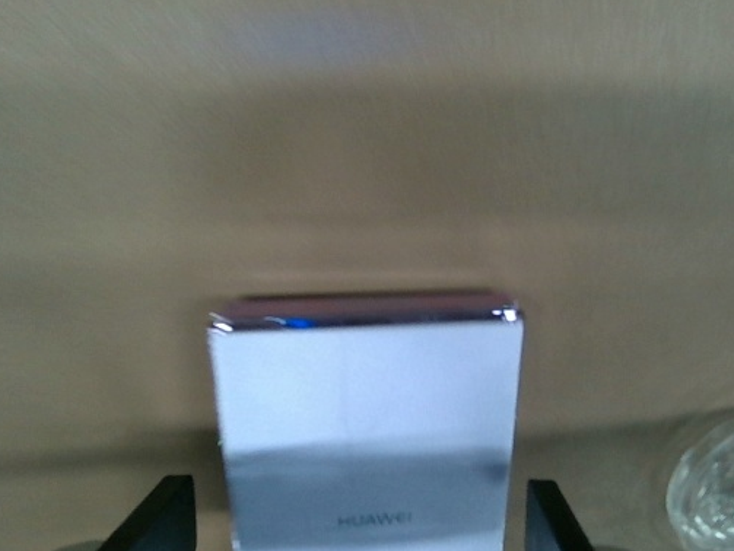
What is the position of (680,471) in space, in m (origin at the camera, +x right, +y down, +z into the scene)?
(0.102, 0.064, 0.175)

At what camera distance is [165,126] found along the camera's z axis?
0.14m

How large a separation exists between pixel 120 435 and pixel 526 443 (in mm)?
118

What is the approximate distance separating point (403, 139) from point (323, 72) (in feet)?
0.08

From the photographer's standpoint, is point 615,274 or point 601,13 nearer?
point 601,13

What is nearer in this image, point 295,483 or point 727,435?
point 295,483

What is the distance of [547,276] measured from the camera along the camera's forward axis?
5.97 inches

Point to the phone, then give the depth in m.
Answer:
(365, 439), 0.148 m

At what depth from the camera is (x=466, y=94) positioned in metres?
0.14

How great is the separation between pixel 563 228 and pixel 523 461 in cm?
7.4

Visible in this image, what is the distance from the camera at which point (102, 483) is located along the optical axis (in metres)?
0.17

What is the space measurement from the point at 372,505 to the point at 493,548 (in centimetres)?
4.0

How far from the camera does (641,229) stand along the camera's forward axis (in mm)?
149

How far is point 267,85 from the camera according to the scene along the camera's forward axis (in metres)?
0.13

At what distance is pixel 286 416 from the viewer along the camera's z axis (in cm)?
14.4

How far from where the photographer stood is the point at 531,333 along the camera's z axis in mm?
157

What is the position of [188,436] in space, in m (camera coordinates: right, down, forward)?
(-0.050, 0.046, 0.162)
